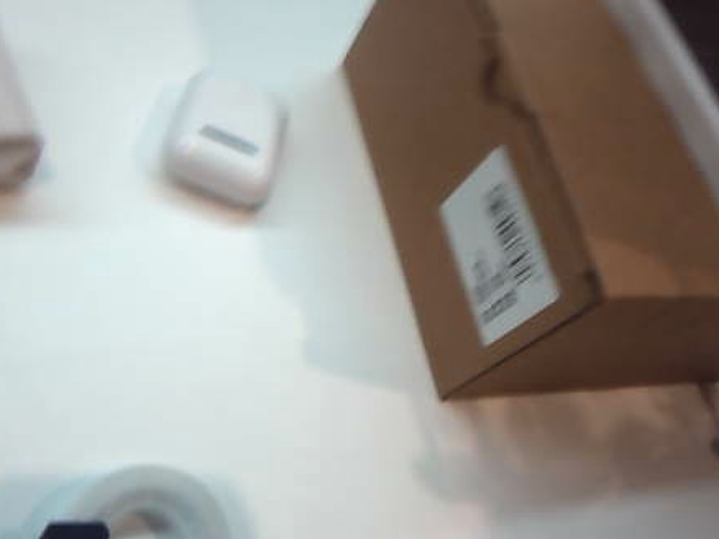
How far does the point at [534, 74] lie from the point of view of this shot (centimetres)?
26.4
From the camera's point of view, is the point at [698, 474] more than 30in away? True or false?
False
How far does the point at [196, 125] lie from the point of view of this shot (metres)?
0.282
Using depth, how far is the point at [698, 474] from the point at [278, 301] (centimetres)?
20.3
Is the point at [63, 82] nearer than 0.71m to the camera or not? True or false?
True
